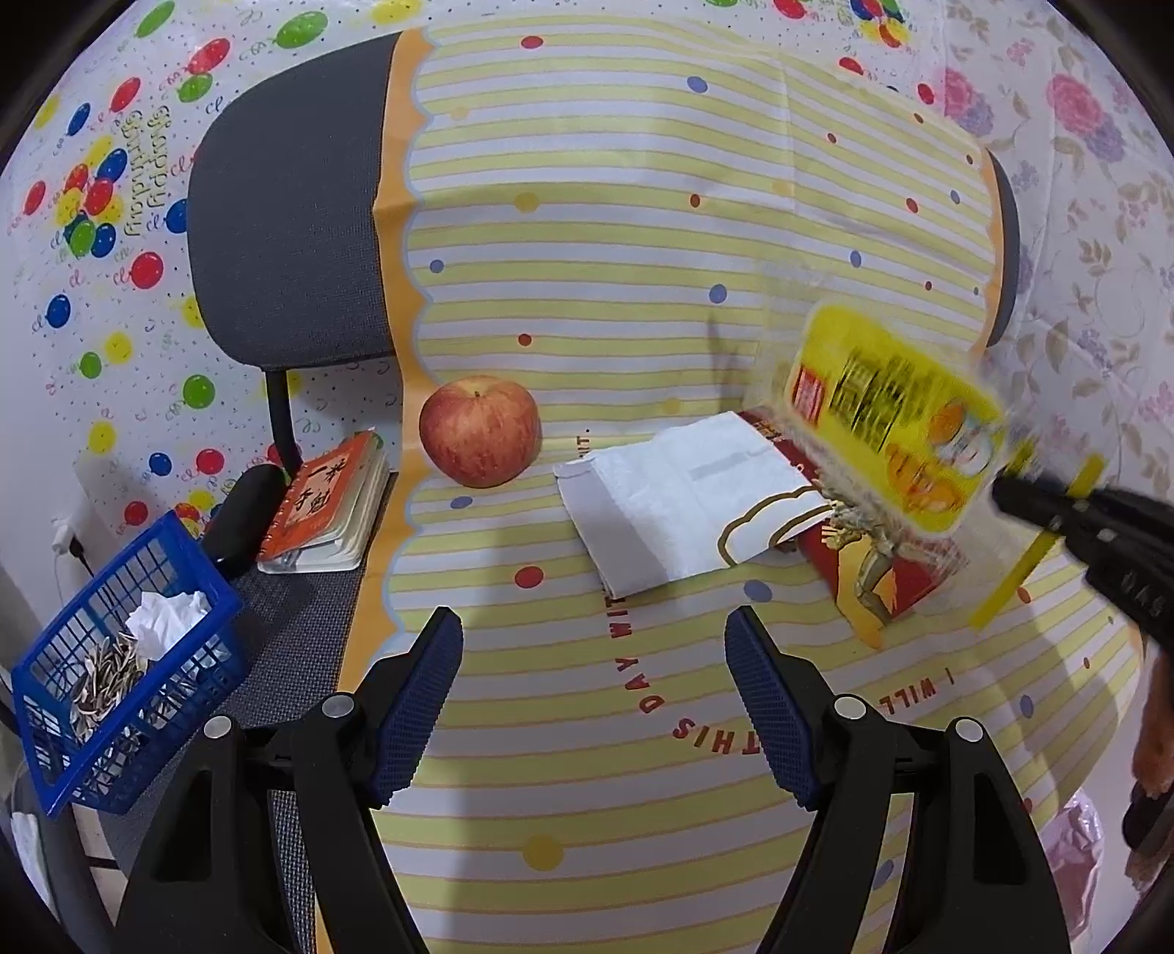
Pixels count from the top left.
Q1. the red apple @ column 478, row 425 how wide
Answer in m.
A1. around 0.075 metres

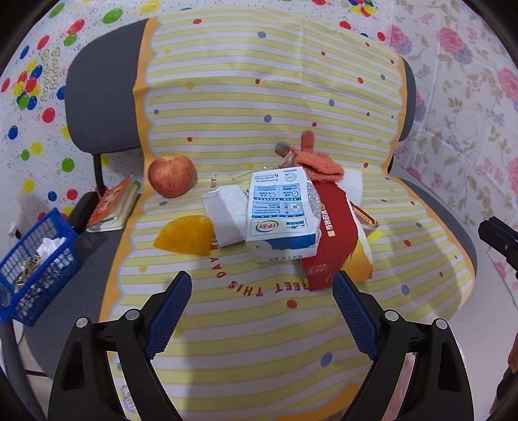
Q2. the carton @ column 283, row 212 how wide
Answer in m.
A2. around 0.073 metres

